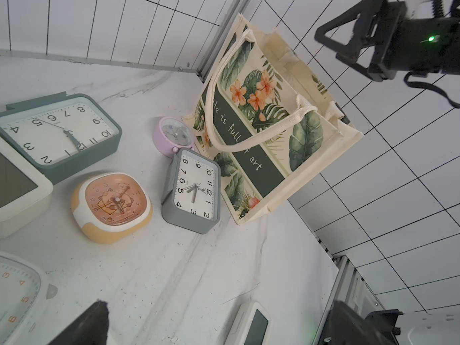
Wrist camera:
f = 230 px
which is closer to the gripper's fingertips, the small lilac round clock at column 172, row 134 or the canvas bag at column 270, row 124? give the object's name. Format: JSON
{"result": "canvas bag"}
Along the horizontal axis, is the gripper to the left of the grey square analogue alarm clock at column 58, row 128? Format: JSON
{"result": false}
